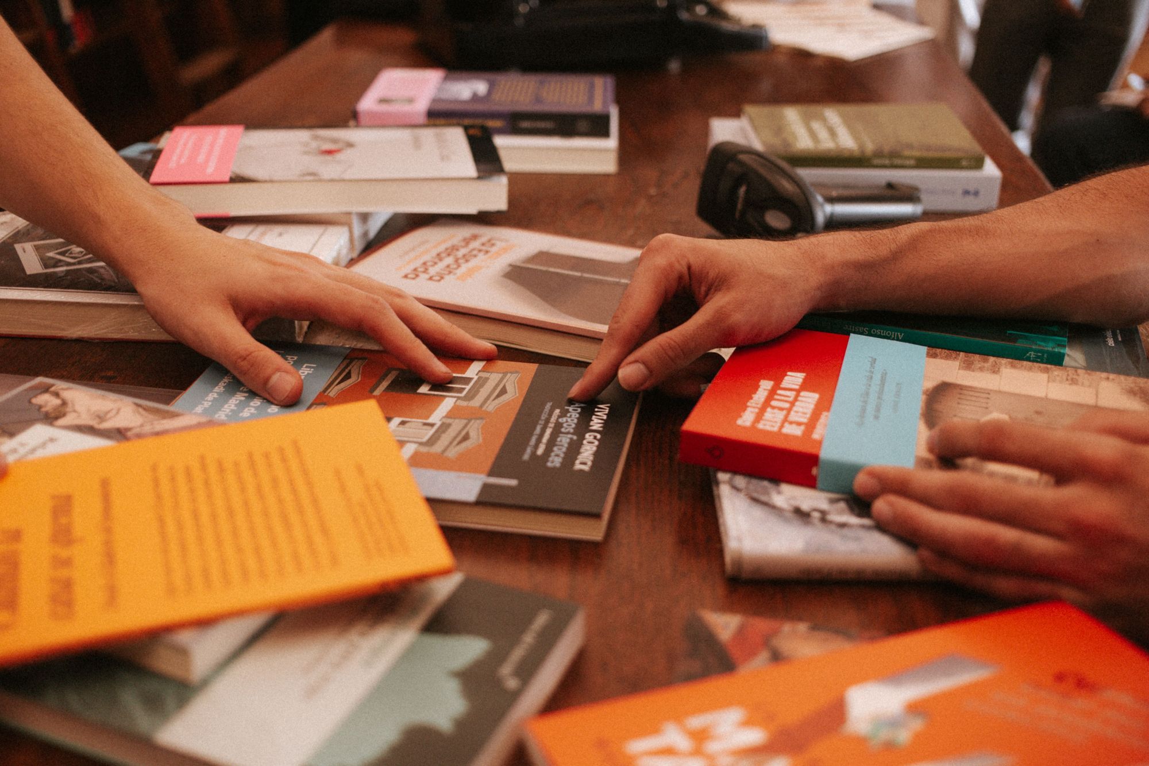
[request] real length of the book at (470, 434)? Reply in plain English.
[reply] Measured along its longest side, the book at (470, 434) is about 8.0 inches.
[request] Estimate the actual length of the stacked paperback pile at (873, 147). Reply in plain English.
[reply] The length of the stacked paperback pile at (873, 147) is about 8.3 inches.
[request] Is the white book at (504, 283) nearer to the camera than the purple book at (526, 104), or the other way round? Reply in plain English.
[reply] Comparing the purple book at (526, 104) and the white book at (504, 283), the smaller distance from the camera belongs to the white book.
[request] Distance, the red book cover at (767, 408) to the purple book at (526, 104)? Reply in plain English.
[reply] The red book cover at (767, 408) and the purple book at (526, 104) are 16.7 inches apart.
